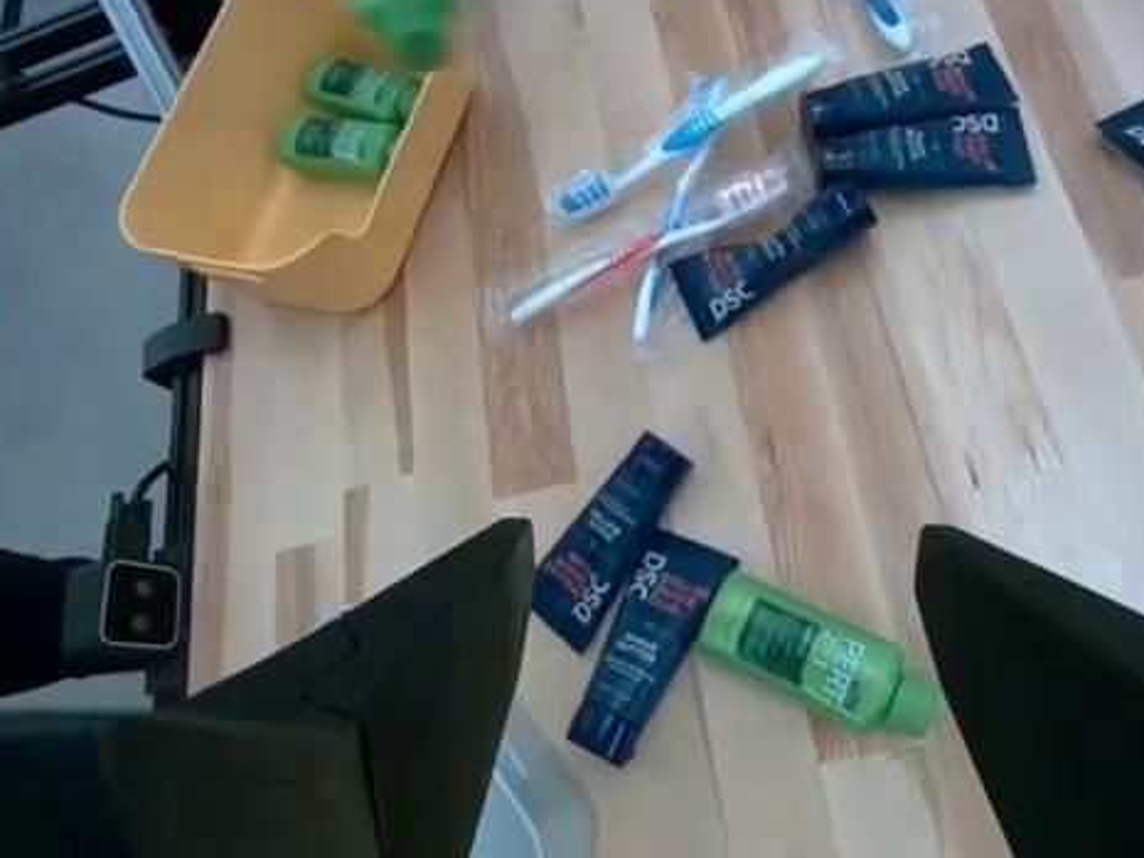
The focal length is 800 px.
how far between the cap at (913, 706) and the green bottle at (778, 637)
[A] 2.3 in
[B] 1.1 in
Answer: A
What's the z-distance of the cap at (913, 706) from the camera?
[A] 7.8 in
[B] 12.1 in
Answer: B
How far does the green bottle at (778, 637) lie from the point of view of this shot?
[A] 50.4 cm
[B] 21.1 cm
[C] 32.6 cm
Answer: C
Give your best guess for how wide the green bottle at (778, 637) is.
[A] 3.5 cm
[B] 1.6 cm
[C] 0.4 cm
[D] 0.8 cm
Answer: A
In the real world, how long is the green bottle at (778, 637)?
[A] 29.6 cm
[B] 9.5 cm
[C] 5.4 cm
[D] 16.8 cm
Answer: B
